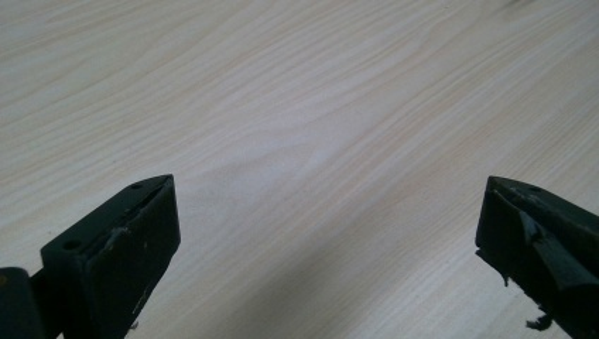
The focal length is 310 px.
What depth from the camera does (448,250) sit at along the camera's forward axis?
168 mm

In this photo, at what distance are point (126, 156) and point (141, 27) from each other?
4.05 inches

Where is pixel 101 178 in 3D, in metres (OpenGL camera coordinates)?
(-0.111, -0.005, -0.170)

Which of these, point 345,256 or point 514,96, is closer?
point 345,256

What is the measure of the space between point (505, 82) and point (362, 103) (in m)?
0.110

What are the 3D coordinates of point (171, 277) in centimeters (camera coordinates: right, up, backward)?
(-6.4, -5.4, -15.2)

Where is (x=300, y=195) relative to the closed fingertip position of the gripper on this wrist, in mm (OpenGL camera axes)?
(-9, -7, -61)

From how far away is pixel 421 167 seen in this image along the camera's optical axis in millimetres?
187

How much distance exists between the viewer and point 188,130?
18.6 cm

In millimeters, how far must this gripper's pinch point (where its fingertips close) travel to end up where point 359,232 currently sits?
65

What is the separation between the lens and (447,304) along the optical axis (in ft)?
0.513

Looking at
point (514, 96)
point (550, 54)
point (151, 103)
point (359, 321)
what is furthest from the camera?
point (550, 54)

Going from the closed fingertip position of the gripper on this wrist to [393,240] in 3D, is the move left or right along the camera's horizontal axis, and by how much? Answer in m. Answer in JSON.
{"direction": "right", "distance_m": 0.042}

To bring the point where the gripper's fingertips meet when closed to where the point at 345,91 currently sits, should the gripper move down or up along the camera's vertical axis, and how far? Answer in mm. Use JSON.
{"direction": "up", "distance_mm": 60}

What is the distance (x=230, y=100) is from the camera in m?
0.197

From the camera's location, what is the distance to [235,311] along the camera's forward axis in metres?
0.148

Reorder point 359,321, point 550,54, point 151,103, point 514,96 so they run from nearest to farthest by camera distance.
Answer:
point 359,321 → point 151,103 → point 514,96 → point 550,54

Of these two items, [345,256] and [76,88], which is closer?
[345,256]

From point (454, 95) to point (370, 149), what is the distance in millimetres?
77

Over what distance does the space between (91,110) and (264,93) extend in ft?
0.351

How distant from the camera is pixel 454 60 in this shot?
225 millimetres

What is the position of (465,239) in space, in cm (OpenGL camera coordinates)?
(9.3, -3.9, -17.1)

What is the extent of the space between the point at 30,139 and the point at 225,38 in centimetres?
13.4

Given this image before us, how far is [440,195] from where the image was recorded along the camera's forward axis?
180 millimetres

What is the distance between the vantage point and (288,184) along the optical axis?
0.177m

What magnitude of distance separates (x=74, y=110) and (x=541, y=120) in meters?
0.305

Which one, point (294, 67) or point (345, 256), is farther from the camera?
point (294, 67)
